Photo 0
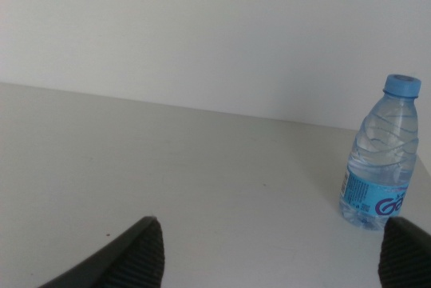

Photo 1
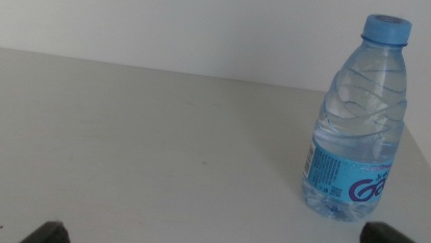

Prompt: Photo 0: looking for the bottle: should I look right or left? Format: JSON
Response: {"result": "right"}

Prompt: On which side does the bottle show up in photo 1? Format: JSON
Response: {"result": "right"}

